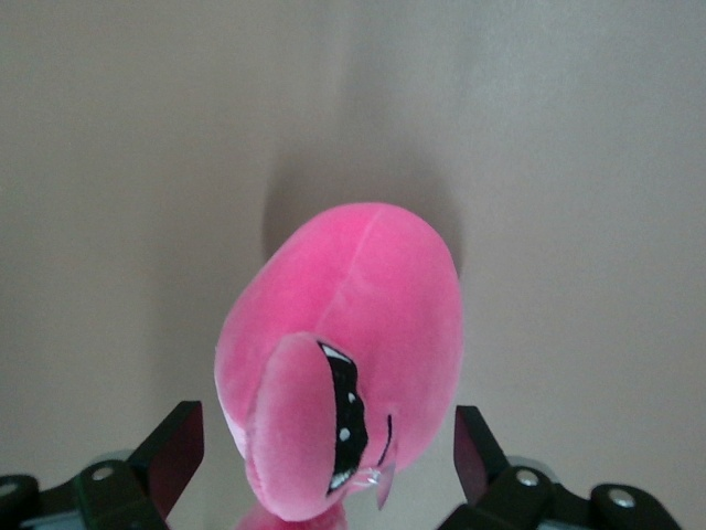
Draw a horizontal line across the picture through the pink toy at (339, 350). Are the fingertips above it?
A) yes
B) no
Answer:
B
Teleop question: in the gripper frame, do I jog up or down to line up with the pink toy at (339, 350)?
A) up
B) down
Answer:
A
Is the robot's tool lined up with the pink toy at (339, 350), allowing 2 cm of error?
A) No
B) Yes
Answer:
A
